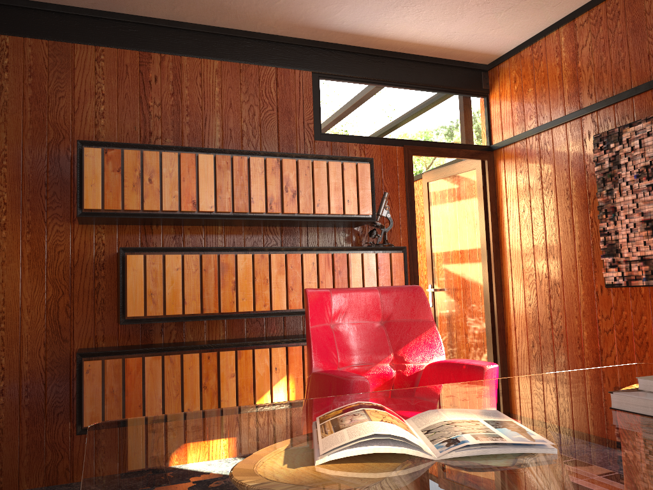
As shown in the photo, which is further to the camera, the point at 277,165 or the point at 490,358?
the point at 490,358

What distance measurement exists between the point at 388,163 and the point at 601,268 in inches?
57.5

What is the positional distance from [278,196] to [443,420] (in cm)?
217

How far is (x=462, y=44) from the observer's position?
3832 mm

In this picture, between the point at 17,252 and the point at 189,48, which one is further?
the point at 189,48

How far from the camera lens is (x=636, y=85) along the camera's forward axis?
3039mm

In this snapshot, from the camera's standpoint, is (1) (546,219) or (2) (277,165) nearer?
(2) (277,165)

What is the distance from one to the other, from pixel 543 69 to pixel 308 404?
9.99ft

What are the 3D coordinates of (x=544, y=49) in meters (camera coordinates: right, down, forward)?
(1.41, -1.27, 3.66)

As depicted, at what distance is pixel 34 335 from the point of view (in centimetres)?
295

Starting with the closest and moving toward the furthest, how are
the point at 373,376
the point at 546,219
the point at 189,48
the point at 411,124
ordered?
the point at 373,376 → the point at 189,48 → the point at 546,219 → the point at 411,124

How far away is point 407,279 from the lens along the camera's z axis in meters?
3.45

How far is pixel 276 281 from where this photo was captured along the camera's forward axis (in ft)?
10.3

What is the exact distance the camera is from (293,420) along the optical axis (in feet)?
4.33

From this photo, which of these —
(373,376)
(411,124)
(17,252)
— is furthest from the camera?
(411,124)

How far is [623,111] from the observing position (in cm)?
311

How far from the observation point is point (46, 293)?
9.80 ft

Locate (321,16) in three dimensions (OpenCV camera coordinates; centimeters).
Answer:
(-3, -136, 337)

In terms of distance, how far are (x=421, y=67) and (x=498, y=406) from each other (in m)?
3.09

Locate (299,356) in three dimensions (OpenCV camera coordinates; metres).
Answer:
(-0.15, 0.62, 3.13)

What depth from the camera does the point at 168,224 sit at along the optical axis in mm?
3219

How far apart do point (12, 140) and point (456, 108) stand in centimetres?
286

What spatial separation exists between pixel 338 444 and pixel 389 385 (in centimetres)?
150
